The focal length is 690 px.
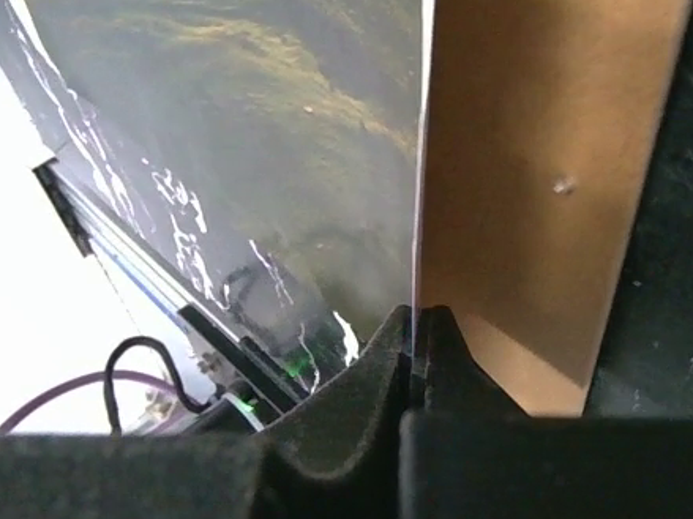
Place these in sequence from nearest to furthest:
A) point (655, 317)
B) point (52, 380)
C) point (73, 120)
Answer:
point (655, 317)
point (73, 120)
point (52, 380)

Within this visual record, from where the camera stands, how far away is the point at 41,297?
647 millimetres

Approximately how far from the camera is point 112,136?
352 mm

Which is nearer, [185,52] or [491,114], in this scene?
[491,114]

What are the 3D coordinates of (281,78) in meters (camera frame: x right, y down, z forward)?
(-0.016, -0.047, 0.179)

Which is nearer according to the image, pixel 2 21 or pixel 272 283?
pixel 272 283

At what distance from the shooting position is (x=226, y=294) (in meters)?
0.356

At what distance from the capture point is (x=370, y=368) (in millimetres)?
105

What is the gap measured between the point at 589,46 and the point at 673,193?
0.084 ft

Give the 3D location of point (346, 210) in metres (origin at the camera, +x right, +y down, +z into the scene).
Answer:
(0.001, -0.014, 0.192)

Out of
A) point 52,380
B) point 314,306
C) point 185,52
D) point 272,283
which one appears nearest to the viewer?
point 185,52

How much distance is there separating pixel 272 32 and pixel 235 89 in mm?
39

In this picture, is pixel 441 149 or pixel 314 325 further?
pixel 314 325

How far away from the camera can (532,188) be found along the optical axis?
11.8cm

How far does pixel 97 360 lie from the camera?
2.336 feet

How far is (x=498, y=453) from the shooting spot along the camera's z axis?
32 mm

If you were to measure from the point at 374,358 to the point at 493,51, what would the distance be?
5.3 cm

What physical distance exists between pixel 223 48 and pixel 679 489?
187mm

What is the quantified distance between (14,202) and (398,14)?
53.9cm

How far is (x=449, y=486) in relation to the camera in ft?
0.104

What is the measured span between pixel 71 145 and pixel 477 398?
0.420m

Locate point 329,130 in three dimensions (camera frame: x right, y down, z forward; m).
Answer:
(-0.004, -0.033, 0.174)

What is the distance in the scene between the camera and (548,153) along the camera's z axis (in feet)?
0.363
